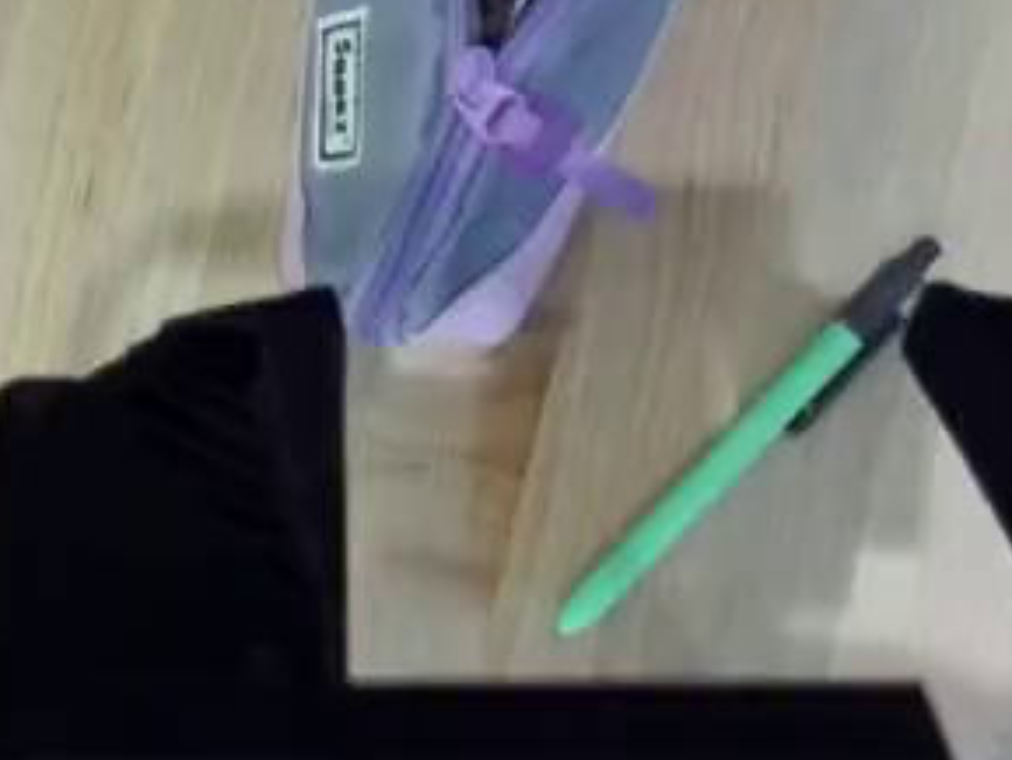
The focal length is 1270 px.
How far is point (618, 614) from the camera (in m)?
0.356
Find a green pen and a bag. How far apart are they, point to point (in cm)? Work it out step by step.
Green pen: pixel (873, 320), depth ≈ 34.5 cm
Bag: pixel (460, 117), depth ≈ 27.6 cm
Gap across the image ≈ 12.8 cm
Depth gap = 34.5 − 27.6 = 6.9 cm
Straight-line distance = √(gap across the image² + depth gap²) = √(12.8² + 6.9²) = 14.5 cm
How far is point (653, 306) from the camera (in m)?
0.360
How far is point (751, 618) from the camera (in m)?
0.351
